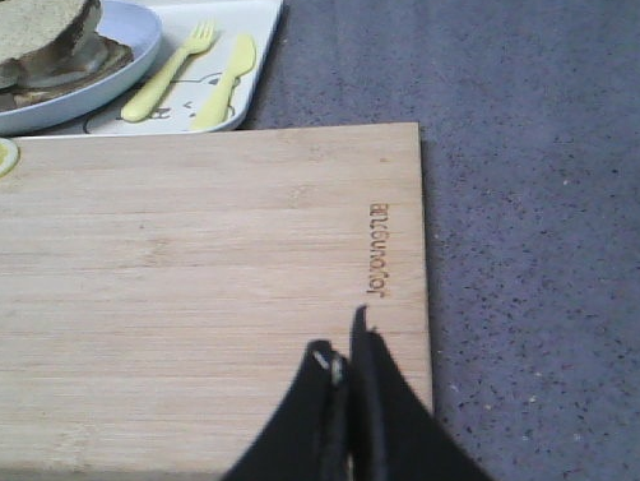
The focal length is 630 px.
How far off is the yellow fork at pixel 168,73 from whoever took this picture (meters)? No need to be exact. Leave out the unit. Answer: 0.51
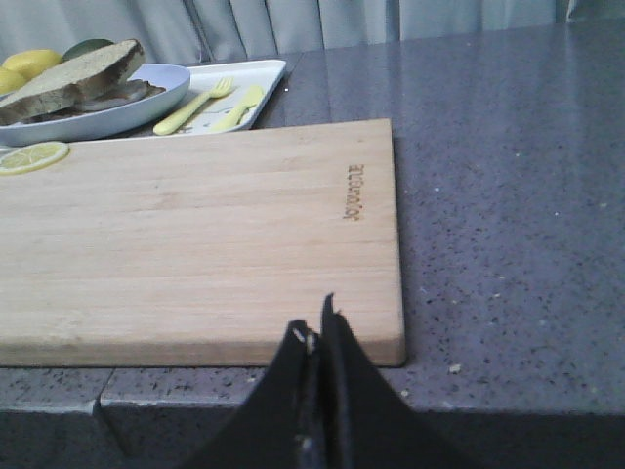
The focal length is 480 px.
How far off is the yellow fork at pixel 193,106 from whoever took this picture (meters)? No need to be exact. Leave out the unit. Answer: 0.50
